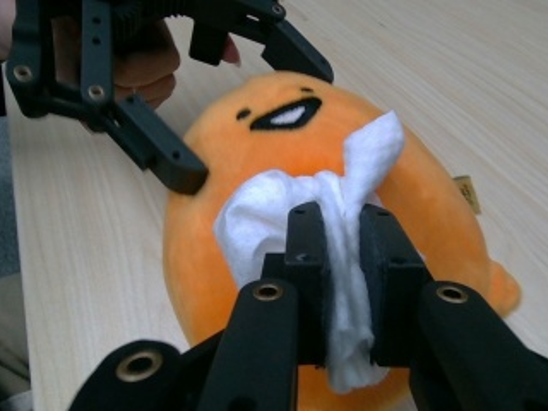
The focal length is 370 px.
The distance between the lens and the surface at (291,17) is 15.2in.
The additional distance from the camera to the surface at (208,88), beyond the white tissue at (345,250), is 9.3in.
From the lens, the surface at (50,312) is about 8.3in away.
